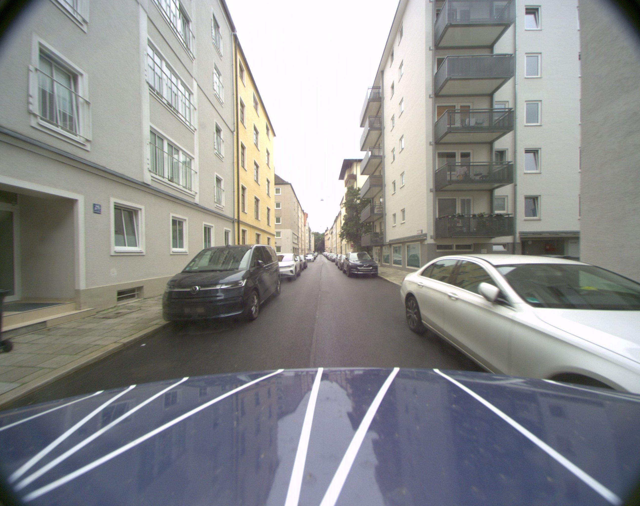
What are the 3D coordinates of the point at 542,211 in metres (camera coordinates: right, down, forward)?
(12.97, -2.60, 13.18)

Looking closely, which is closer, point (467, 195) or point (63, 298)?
point (63, 298)

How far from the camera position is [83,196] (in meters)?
5.51

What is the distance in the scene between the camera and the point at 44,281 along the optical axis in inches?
211

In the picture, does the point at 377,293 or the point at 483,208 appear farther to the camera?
the point at 483,208

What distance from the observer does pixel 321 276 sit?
1562 centimetres

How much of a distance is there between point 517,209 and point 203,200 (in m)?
17.3

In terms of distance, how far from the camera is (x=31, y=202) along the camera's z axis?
493 cm

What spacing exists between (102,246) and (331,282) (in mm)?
9299

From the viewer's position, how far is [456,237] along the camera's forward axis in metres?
11.7

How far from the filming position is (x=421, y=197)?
13854mm

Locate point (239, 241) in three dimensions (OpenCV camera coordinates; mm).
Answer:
(-5699, -963, 15599)

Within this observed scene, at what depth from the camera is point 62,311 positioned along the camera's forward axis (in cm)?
513

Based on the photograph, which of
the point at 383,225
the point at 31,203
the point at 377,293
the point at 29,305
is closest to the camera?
the point at 31,203

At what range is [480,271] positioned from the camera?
298 cm

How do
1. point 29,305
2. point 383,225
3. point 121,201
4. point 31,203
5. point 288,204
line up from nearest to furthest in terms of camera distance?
1. point 31,203
2. point 29,305
3. point 121,201
4. point 383,225
5. point 288,204

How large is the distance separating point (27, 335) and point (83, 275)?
5.29ft

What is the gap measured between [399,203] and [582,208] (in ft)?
42.7

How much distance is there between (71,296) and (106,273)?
896mm

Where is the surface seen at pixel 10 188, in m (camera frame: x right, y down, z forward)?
(-5.82, -1.25, 4.20)

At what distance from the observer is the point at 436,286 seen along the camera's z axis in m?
4.03

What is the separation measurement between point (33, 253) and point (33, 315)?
1.60 m

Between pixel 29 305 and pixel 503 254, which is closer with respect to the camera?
pixel 29 305
